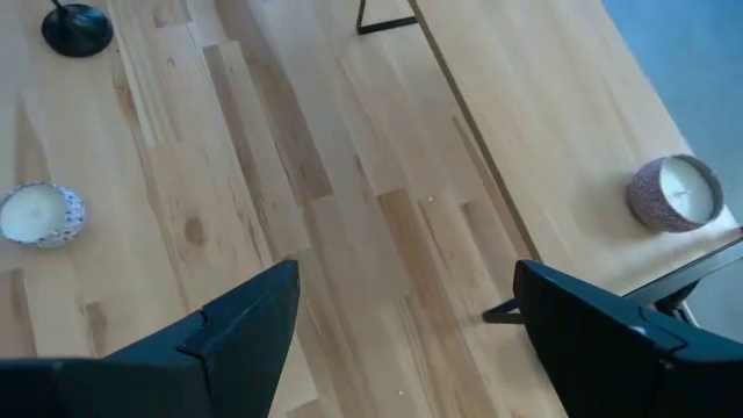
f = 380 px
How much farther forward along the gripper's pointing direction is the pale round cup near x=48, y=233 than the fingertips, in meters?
0.214
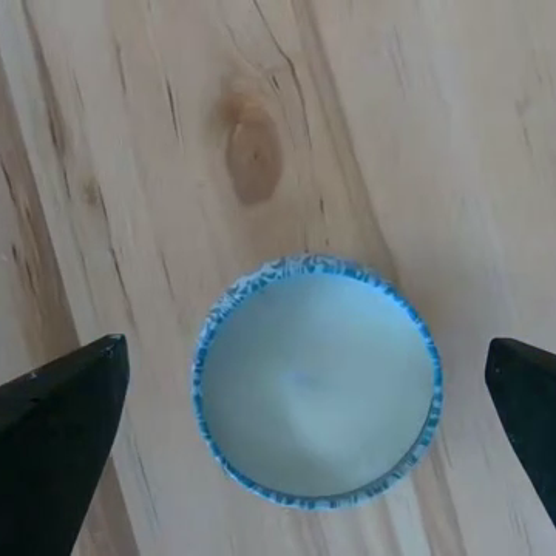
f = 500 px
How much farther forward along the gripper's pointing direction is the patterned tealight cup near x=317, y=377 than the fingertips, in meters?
0.014
